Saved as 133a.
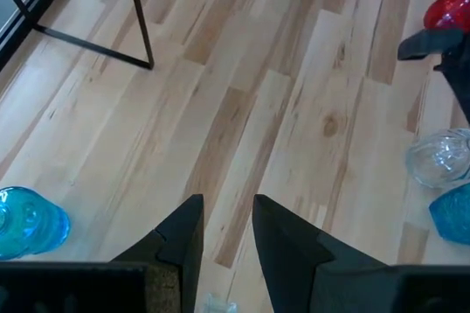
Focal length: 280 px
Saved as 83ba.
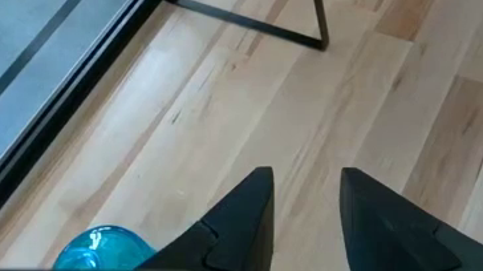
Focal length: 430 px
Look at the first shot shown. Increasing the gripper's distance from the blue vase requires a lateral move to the left.
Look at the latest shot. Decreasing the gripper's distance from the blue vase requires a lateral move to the left.
